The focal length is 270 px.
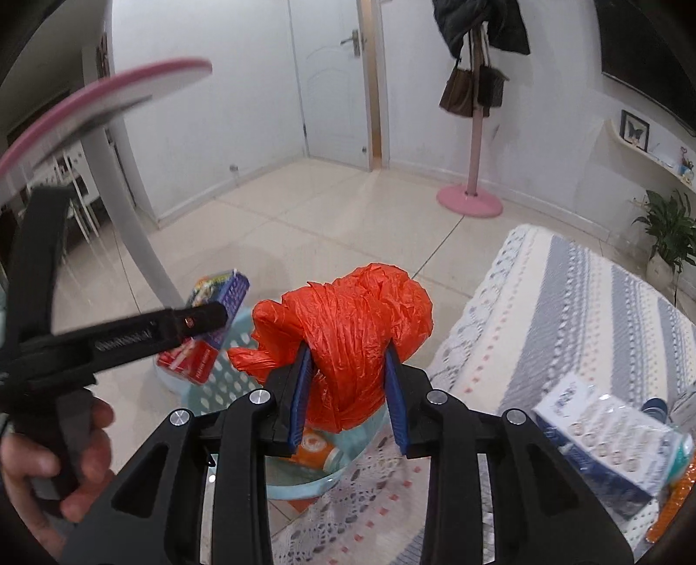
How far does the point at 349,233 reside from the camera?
3.780 ft

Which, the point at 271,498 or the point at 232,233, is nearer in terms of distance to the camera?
the point at 271,498

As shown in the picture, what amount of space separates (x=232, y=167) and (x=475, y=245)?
5.642ft

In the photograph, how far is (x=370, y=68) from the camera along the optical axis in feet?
4.274

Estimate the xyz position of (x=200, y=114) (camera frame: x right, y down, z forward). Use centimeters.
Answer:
(-100.7, -114.7, 135.5)

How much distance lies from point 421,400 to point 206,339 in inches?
5.60

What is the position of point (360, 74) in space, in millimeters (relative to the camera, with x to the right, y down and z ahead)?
(77, -1324, 1336)

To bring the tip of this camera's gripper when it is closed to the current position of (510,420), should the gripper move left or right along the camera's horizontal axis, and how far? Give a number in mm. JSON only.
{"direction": "right", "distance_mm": 45}

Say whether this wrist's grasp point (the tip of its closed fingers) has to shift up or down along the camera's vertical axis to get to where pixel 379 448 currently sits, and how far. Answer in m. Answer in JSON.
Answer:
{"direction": "down", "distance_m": 0.087}

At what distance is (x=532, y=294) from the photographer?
25.9cm

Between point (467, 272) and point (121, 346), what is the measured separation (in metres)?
0.978

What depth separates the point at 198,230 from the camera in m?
1.358

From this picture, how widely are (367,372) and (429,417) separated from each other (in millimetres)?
42

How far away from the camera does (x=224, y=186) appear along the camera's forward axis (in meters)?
1.743

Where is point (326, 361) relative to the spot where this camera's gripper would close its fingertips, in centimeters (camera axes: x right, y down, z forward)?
(-1.0, -0.4, -2.3)

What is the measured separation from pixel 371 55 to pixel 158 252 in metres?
1.751

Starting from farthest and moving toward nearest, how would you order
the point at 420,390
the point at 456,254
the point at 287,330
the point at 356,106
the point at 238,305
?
the point at 356,106
the point at 456,254
the point at 238,305
the point at 287,330
the point at 420,390

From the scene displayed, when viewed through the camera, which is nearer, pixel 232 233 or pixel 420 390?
pixel 420 390

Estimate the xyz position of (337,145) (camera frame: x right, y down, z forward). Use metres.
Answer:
(-0.081, -1.053, 1.875)

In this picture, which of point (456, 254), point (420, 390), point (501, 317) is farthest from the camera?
point (456, 254)

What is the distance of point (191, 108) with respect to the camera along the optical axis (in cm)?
128.4

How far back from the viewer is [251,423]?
2.45 inches

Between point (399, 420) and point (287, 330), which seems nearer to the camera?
point (399, 420)

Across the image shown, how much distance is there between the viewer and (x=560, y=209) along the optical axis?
1118mm

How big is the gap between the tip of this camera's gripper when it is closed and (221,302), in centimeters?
10.1

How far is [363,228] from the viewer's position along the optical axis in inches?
46.10

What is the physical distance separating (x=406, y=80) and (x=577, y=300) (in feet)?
5.352
